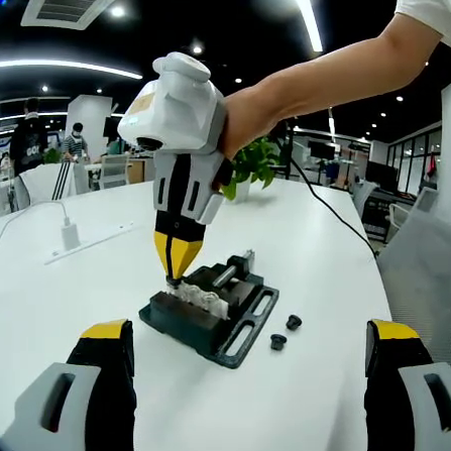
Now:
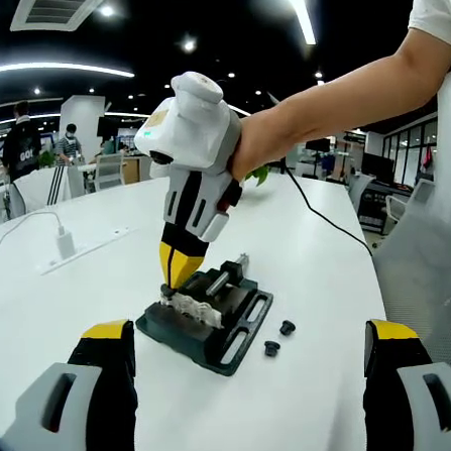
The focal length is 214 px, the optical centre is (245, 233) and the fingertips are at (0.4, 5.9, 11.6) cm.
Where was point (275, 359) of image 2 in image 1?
[281, 352]
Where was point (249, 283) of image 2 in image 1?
[255, 277]
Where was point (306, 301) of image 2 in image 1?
[311, 298]
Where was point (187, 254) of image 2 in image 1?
[187, 240]
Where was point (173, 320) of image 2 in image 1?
[178, 308]
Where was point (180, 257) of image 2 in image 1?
[180, 245]
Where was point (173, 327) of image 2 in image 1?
[178, 315]
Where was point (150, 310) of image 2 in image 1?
[156, 298]
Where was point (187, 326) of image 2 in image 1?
[193, 314]
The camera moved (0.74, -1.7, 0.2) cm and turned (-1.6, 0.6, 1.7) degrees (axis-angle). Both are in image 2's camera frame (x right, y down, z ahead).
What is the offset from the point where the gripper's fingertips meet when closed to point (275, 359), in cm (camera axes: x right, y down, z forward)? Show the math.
In image 1: (281, 352)
Lens distortion: too large to triangulate
Depth by eye ≈ 21.1 cm
Right of the camera ≈ 3.4 cm
Down from the camera ≈ 14.3 cm
From the fingertips = (right, down, depth) − fingertips = (3.4, 14.3, 21.1) − (0.4, 5.9, 11.6) = (3.0, 8.4, 9.5) cm
Would closing now pinch that exact spot? no
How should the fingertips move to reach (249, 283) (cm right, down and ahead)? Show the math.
In image 1: (255, 277)
Lens distortion: small
Corrected for the turn = (255, 277) rotated by (1.6, -0.6, -1.7) degrees = (254, 271)
Disparity in y = 271 − 283 = -12 px
Pixels from centre = 271 − 233 = 38 px
Depth = (focal length × move down − pixels from centre × move ahead) / disparity = (214 × (-1.7) − 38 × 0.2) / (-12) = (-363.8 − 7.6) / (-12) = -371.4 / (-12) = 30.9 cm
Right of the camera ≈ 0.6 cm
Down from the camera ≈ 7.4 cm
From the fingertips = (right, down, depth) − fingertips = (0.6, 7.4, 30.9) − (0.4, 5.9, 11.6) = (0.2, 1.5, 19.3) cm
Would closing now pinch that exact spot? no
